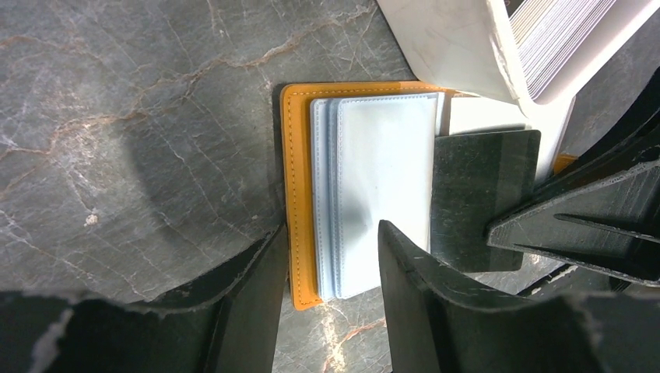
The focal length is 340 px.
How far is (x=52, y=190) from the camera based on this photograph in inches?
4.33

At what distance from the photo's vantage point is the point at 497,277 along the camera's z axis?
242 mm

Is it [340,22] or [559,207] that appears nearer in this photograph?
[340,22]

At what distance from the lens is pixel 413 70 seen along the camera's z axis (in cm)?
15.3

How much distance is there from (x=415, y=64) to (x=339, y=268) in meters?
0.099

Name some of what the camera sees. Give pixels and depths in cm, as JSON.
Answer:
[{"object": "long white rectangular tray", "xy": [443, 39], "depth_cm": 12.1}, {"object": "thin dark glossy credit card", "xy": [482, 198], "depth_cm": 18.1}]

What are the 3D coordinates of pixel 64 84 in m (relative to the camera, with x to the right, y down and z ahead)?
(-0.084, -0.032, 0.103)

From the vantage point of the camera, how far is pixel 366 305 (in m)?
0.190

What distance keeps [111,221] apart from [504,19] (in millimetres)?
145

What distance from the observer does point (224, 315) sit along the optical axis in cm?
6.4

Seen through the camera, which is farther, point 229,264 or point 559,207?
point 559,207

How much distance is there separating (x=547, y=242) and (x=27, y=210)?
22.7cm

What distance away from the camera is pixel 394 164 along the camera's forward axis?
0.521 ft

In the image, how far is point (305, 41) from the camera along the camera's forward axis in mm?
132

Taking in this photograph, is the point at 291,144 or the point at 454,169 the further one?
the point at 454,169

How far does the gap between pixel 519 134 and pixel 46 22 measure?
0.628ft

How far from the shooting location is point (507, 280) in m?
0.249

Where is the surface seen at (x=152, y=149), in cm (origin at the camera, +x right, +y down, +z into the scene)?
(-6.5, -1.4, 11.9)
